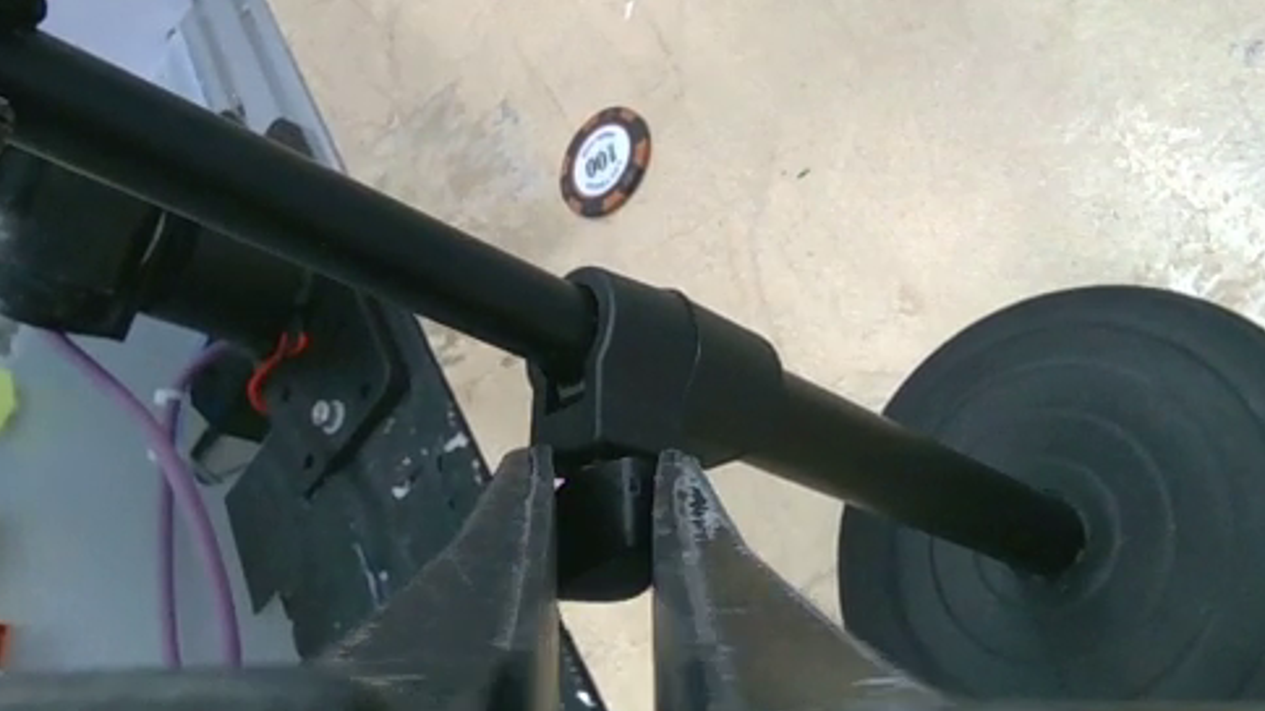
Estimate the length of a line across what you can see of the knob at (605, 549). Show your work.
Actual size ~ 1.8 cm
Edges: (605, 458), (605, 602)
Size in pixels = 602 - 458 = 144 px
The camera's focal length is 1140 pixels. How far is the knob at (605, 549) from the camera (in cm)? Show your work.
Distance = focal length * actual size / size in pixels = 1140 * 1.8 / 144 = 14.2 cm
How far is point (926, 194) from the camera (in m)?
0.301
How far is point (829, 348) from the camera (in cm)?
30.9
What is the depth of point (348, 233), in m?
0.136
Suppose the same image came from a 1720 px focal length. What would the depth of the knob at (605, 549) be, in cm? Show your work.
Distance = focal length * actual size / size in pixels = 1720 * 1.8 / 144 = 21.5 cm
